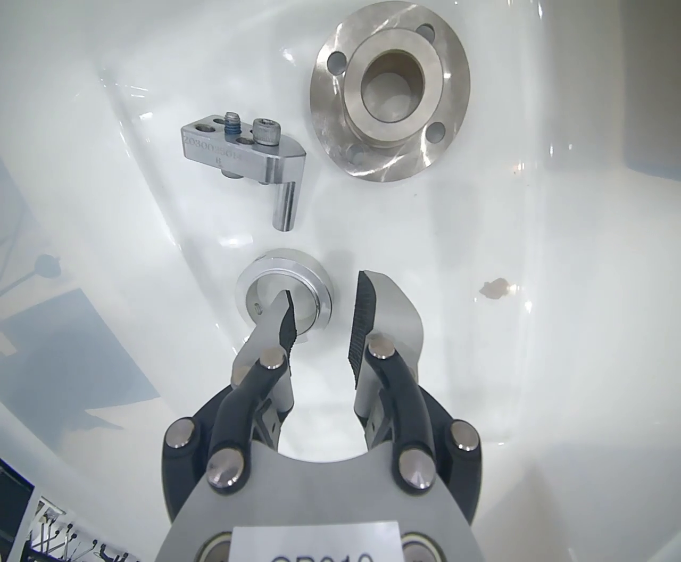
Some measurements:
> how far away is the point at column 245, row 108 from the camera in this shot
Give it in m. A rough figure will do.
About 0.11 meters
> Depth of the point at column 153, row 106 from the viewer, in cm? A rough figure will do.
About 11 centimeters
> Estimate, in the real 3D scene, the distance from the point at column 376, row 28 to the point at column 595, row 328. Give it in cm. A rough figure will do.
About 18 centimeters
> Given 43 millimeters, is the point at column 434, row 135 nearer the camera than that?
No
